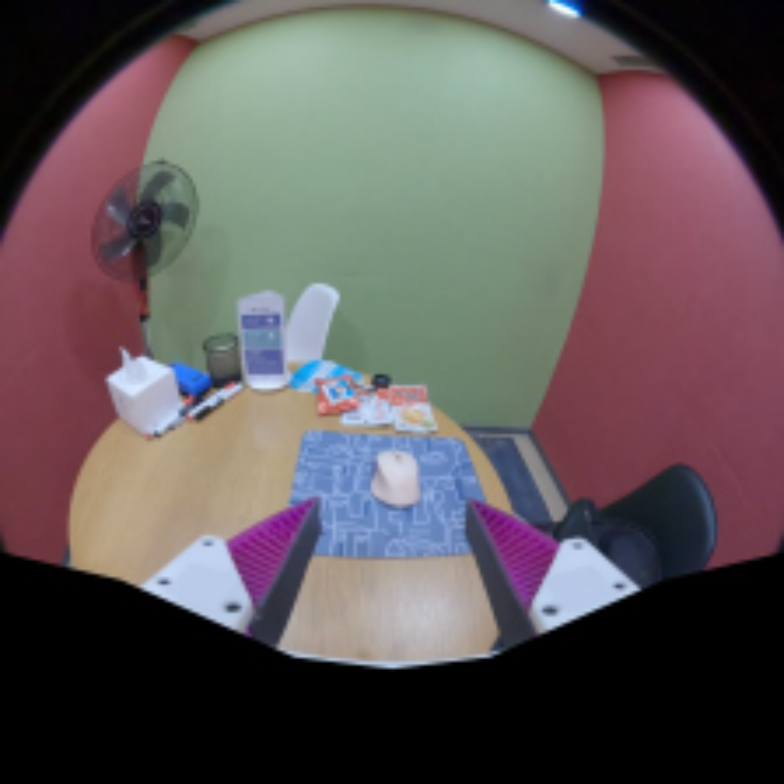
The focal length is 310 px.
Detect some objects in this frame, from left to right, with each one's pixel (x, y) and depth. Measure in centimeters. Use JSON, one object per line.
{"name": "white tissue box", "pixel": [145, 393], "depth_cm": 42.2}
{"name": "blue box", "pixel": [190, 379], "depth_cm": 55.9}
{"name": "white display stand", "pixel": [201, 579], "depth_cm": 6.8}
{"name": "dark glass cup", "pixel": [222, 355], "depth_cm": 59.2}
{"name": "marker pen", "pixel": [225, 393], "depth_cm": 58.0}
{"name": "white display stand", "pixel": [260, 316], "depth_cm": 56.9}
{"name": "white chair", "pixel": [309, 320], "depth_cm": 107.6}
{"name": "blue plastic packet", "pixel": [320, 369], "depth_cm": 74.1}
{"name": "blue patterned mouse pad", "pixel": [334, 467], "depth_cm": 47.8}
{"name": "red snack packet", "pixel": [334, 393], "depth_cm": 61.2}
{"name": "white computer mouse", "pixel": [397, 477], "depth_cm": 43.1}
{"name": "white display stand", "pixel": [579, 579], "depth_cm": 7.0}

